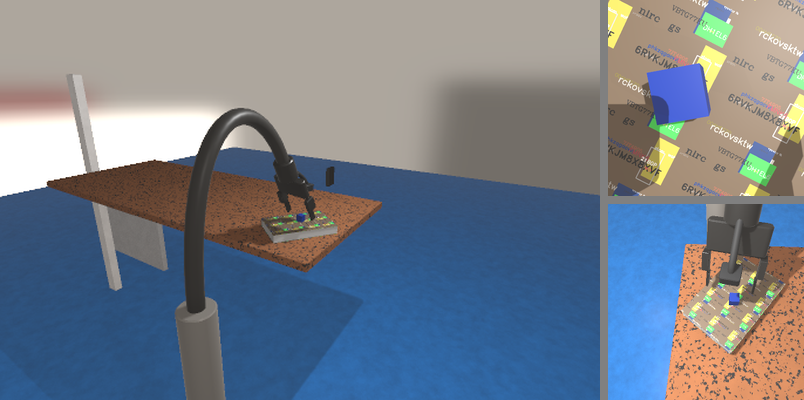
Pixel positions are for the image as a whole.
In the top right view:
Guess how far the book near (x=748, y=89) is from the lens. Maybe 11.2 cm.
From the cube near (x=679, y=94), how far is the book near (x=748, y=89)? That's roughly 4.1 cm.
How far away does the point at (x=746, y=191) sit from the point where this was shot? 11.6 cm from the camera.
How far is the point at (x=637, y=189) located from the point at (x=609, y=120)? Best guess: 4.2 cm.
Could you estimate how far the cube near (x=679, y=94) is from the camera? Somewhere near 9.1 cm.
